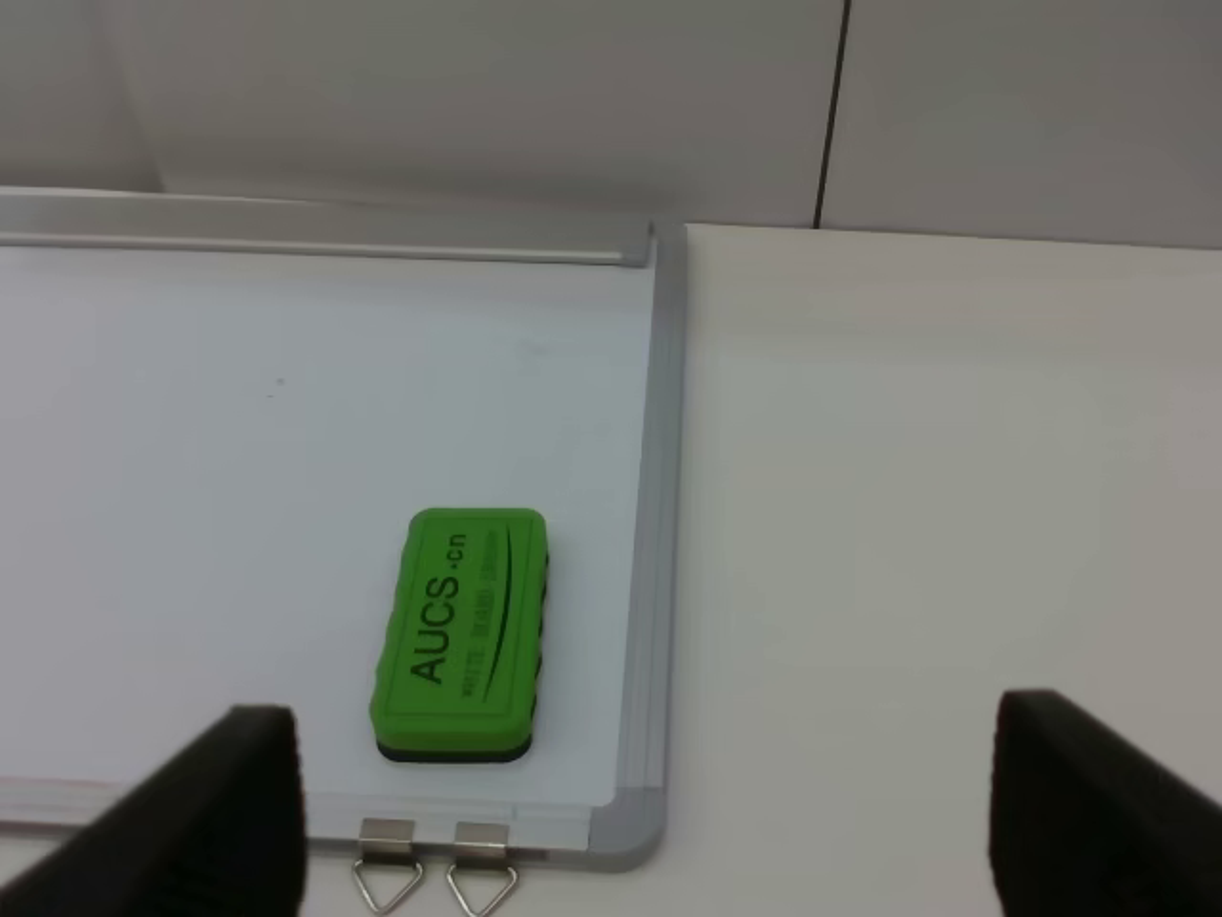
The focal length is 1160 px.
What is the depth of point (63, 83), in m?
0.655
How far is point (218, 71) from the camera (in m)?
0.641
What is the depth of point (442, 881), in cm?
39.7
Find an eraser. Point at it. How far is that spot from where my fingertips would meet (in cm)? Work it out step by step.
Where the fingertips would meet: pixel (639, 748), depth ≈ 12.0 cm
Eraser: pixel (461, 633), depth ≈ 44.3 cm
Forward = object depth − fingertip depth = 44.3 − 12.0 = 32.3 cm
Right of the fingertips ≈ -6.1 cm
Down from the fingertips ≈ 3.6 cm
Total distance = √(forward² + right² + down²) = √(32.3² + (-6.1)² + 3.6²) = 33.1 cm
